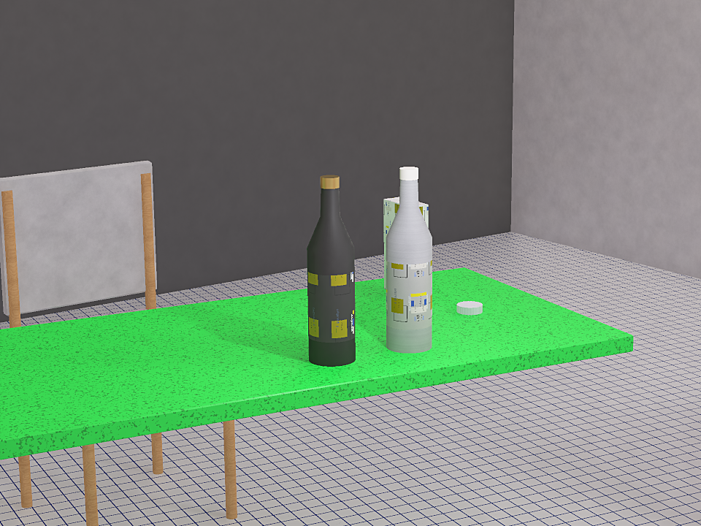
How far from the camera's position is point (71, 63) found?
216.10 inches

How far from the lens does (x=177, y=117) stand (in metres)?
5.791

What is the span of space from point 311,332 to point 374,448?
6.093 ft

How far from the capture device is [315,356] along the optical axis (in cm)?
239.2

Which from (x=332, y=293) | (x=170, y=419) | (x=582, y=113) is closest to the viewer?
(x=170, y=419)

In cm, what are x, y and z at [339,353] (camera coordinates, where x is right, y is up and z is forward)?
(-1.7, -14.4, 238.2)

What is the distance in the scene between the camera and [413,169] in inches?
94.88

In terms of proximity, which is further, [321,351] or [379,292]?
[379,292]

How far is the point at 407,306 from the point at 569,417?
2.115 m

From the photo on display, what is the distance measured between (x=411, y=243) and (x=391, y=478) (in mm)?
1682

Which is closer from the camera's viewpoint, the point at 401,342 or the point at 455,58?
the point at 401,342

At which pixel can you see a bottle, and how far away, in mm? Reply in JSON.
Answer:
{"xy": [409, 272], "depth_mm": 2419}

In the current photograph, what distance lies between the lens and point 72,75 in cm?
550.0

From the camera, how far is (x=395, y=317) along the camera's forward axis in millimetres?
2445

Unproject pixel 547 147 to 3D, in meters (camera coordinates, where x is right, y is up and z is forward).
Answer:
(0.878, 0.513, 6.663)

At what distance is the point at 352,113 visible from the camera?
6.282 meters

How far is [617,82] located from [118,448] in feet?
9.819

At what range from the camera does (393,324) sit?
8.042 ft
